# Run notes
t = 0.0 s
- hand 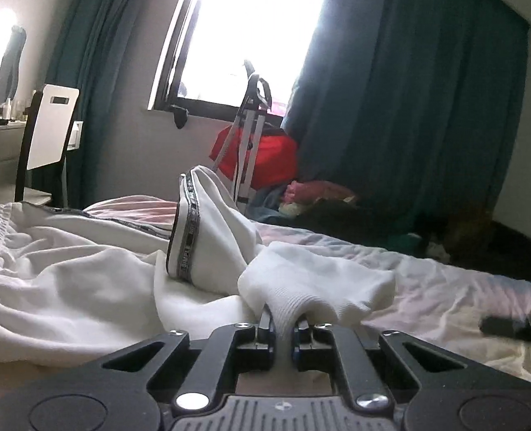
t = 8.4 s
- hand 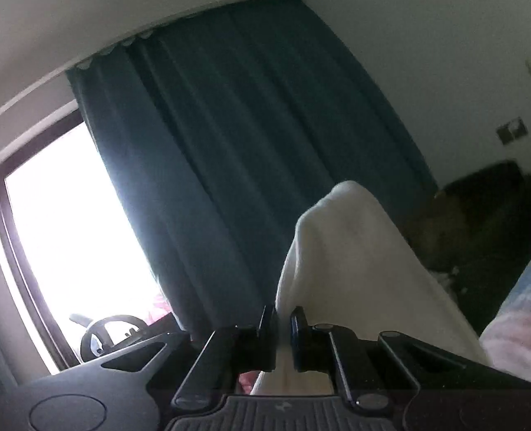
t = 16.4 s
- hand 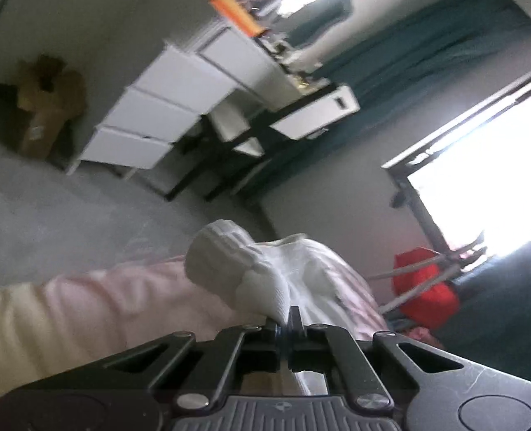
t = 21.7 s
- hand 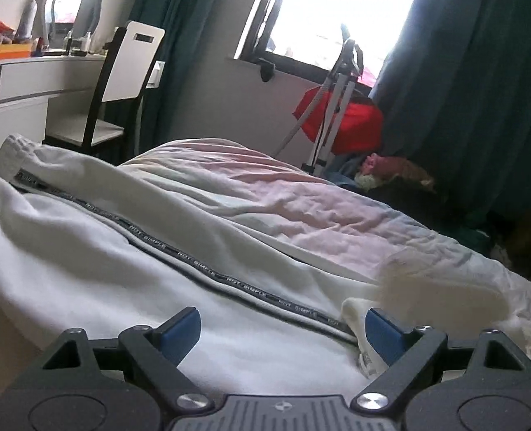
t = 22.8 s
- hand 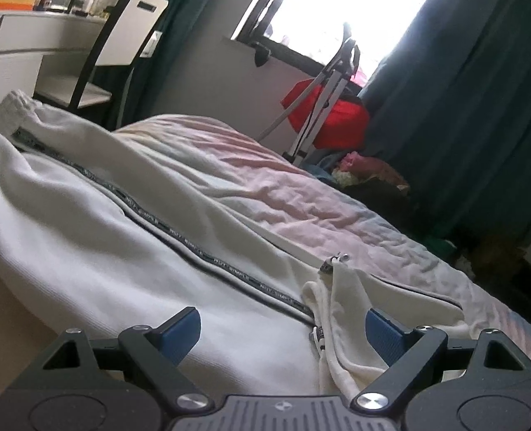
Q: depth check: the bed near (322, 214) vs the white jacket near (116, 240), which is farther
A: The bed.
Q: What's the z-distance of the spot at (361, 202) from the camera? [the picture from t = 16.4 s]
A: 1.77 metres.
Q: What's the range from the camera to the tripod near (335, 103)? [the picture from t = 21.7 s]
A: 1.08 metres.
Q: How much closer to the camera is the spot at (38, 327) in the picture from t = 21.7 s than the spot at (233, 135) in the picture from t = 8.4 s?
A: 1.28 metres.
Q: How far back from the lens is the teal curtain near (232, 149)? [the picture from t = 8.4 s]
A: 1.40 metres.
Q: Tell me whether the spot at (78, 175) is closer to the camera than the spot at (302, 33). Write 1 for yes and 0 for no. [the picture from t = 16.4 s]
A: 1
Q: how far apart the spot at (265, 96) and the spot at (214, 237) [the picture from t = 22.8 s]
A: 1.48 metres.
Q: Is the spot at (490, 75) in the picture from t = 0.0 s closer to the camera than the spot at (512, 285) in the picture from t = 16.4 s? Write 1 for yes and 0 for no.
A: 0
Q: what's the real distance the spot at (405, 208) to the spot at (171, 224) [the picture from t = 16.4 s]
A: 1.28 metres.
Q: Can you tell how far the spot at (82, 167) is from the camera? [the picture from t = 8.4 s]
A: 1.44 metres.
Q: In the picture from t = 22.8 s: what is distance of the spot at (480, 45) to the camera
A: 1.20 metres.
